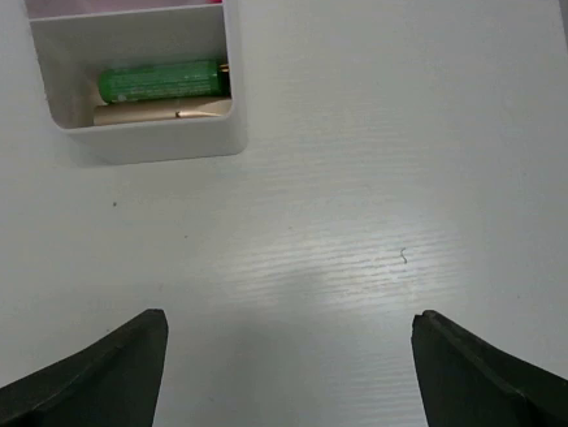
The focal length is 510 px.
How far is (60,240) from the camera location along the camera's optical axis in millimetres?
322

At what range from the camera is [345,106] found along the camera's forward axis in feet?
1.085

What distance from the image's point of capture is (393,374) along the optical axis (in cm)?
30.5

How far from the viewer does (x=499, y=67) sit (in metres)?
0.332

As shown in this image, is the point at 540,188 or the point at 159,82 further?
the point at 540,188

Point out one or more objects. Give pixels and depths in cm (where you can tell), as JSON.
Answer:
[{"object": "green tube", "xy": [161, 82], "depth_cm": 29.1}, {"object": "rose-gold tube", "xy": [159, 112]}]

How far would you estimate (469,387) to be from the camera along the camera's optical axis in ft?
0.327

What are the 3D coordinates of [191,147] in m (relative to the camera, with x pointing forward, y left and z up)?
(0.304, 0.054, 0.038)

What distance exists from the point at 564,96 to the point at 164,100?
0.824ft

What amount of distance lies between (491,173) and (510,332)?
0.328 feet

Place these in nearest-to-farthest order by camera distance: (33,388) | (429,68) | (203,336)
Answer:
1. (33,388)
2. (203,336)
3. (429,68)

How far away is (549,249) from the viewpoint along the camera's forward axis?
31.4 centimetres

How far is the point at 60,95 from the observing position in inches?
10.55

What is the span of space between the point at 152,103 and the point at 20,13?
13.1 cm

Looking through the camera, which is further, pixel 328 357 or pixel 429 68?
pixel 429 68

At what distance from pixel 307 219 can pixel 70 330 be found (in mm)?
161

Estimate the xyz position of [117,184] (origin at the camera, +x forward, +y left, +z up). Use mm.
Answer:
(327, 105, 18)

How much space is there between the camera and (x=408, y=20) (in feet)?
1.111
